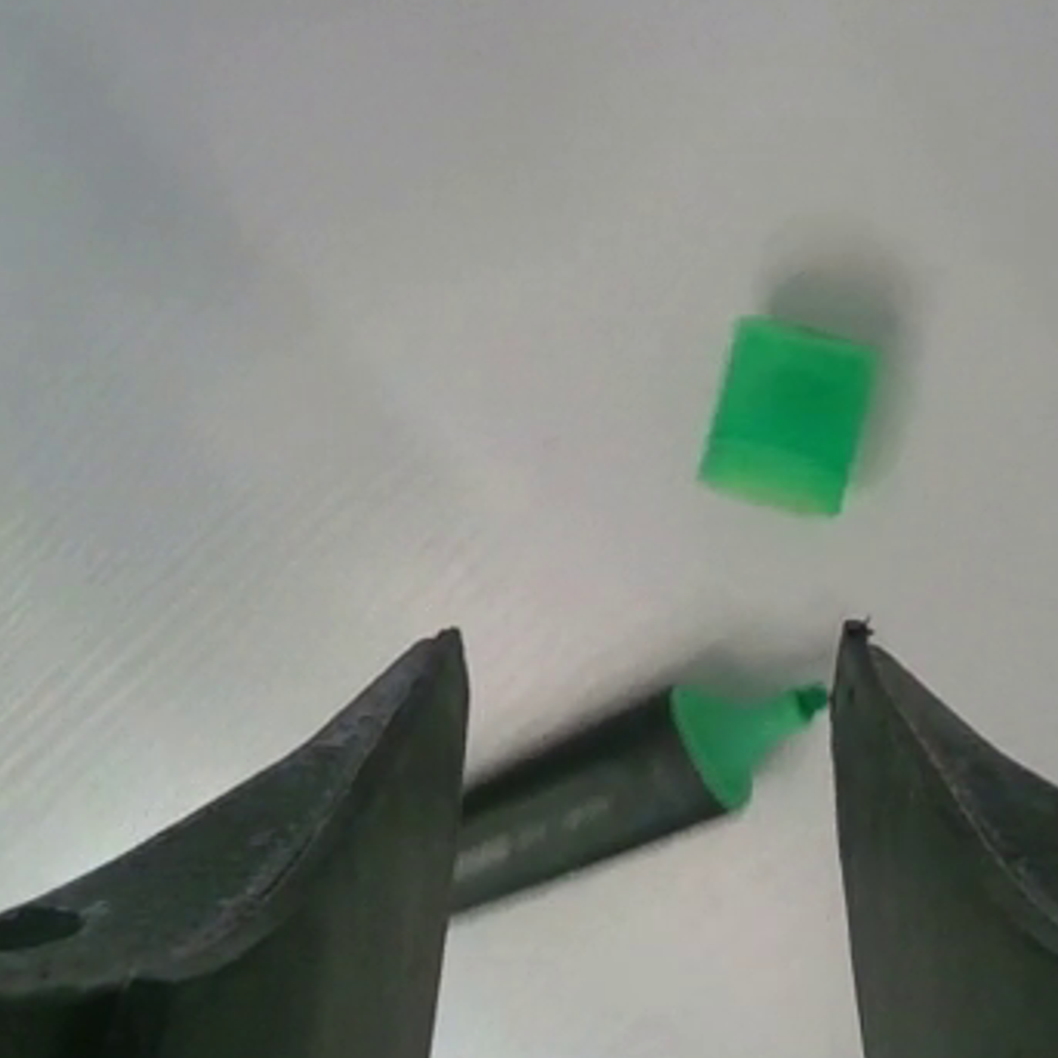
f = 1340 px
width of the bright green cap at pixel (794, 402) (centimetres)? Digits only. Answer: 2.5
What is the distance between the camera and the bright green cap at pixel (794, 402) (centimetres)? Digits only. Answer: 22.9
